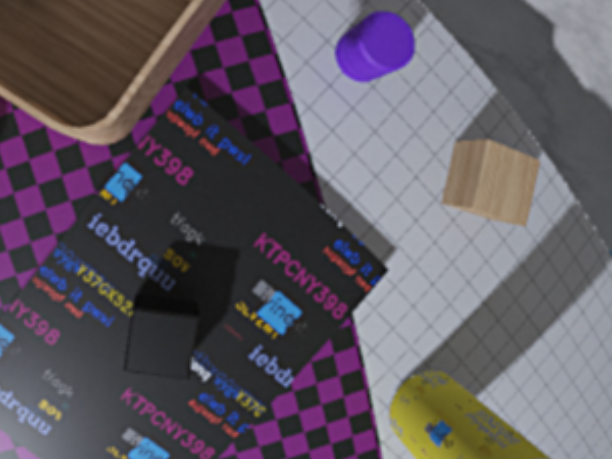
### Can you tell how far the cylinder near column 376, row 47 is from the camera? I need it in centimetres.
28.1 centimetres

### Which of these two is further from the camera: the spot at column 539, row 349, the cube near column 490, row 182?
The spot at column 539, row 349

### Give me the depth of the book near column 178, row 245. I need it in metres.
0.299 metres

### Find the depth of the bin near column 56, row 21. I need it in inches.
10.9 inches

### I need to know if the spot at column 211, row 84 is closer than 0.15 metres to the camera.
No

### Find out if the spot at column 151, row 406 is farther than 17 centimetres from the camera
Yes

